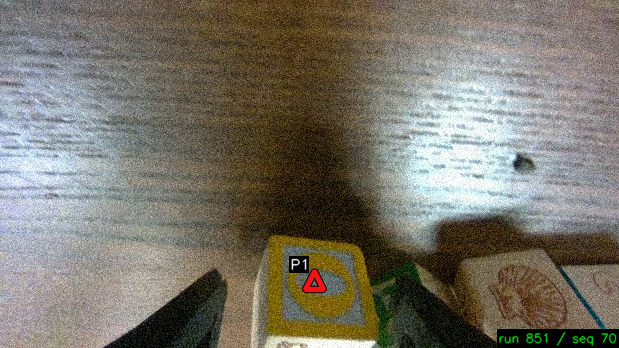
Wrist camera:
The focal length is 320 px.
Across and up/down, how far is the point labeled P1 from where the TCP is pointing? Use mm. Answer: right: 2 mm / up: 11 mm
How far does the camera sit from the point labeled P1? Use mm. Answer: approximately 83 mm
